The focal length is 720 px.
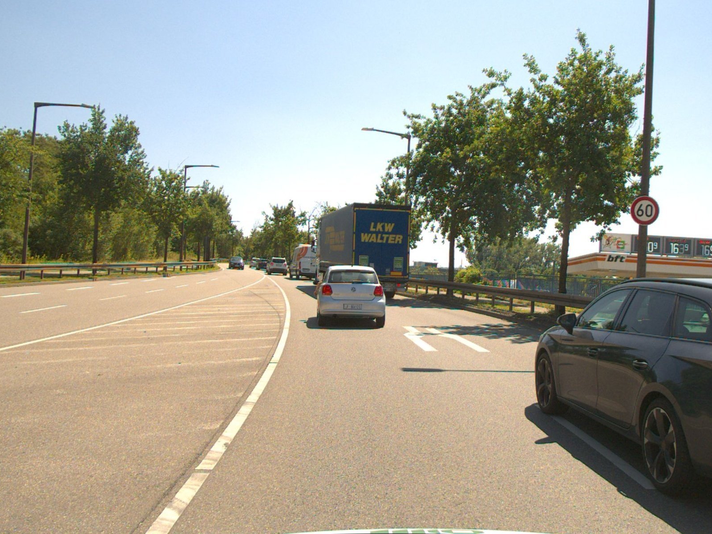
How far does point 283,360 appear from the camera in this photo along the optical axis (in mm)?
11271

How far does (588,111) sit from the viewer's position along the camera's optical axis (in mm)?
18653

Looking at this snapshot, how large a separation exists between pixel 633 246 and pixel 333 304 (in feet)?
88.6

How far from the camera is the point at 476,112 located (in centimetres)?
3075

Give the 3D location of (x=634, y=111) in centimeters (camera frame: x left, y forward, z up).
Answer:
(-726, 1840, 388)

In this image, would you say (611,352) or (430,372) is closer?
(611,352)

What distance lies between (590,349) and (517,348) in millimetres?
7342

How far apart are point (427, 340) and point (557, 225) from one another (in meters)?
9.94

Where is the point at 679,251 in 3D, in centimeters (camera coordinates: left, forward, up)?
(-1777, 3868, 81)

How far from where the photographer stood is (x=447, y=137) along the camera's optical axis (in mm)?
32313

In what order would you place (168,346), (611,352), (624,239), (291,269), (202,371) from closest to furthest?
(611,352) → (202,371) → (168,346) → (624,239) → (291,269)

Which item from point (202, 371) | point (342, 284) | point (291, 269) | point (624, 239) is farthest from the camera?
point (291, 269)

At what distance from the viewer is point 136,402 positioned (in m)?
7.79

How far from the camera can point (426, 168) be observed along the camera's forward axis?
32281mm

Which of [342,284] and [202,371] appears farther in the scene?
[342,284]

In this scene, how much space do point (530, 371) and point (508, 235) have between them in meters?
19.9

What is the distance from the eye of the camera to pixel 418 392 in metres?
8.66

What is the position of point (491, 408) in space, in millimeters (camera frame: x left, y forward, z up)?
(-1470, 7759, -1468)

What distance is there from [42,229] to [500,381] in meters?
50.4

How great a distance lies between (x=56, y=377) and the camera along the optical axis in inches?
372

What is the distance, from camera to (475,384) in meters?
9.33

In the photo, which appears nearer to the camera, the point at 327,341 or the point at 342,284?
the point at 327,341

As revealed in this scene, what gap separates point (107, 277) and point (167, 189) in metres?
13.2
